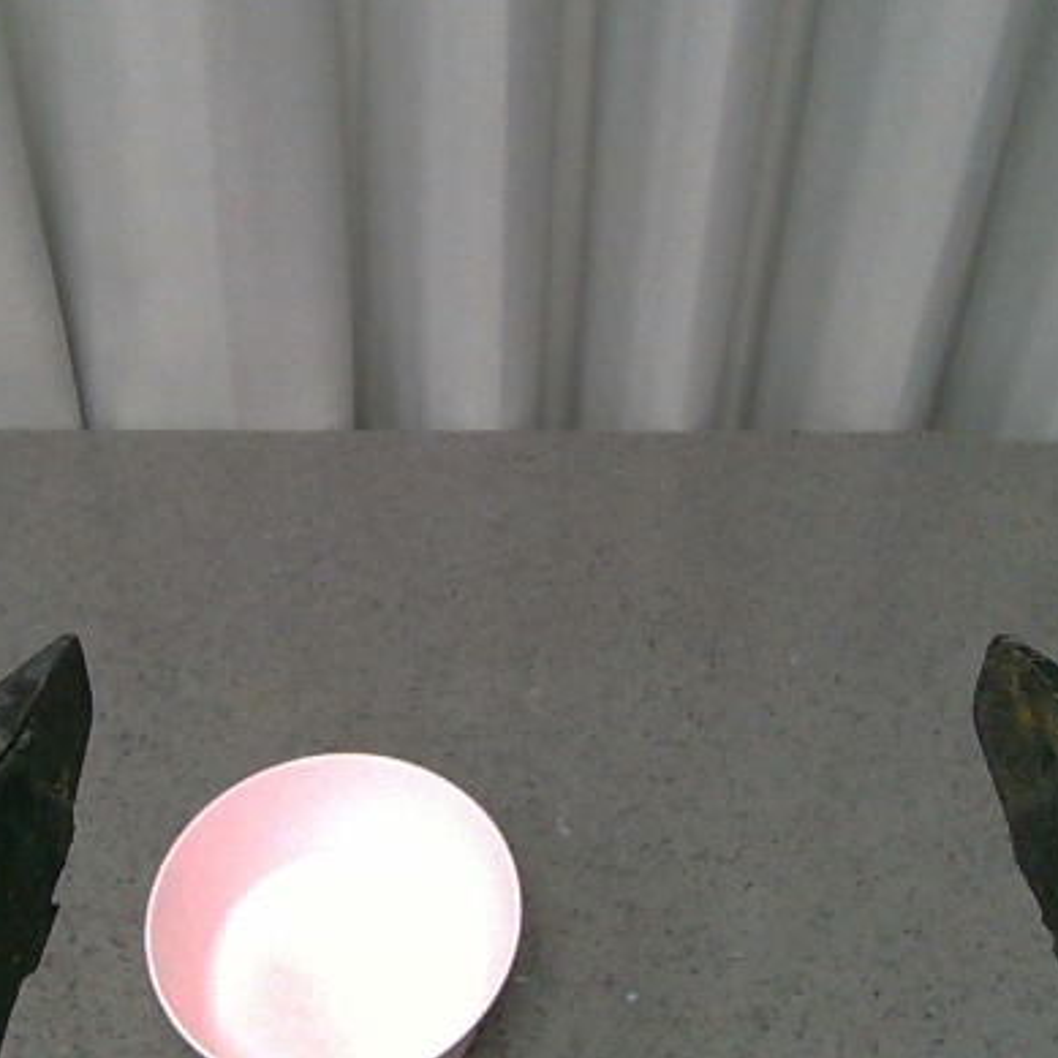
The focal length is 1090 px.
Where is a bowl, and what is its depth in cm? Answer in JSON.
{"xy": [335, 907], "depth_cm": 39.9}
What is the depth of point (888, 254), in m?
0.644
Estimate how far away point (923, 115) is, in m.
0.595
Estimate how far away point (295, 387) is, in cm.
67.7
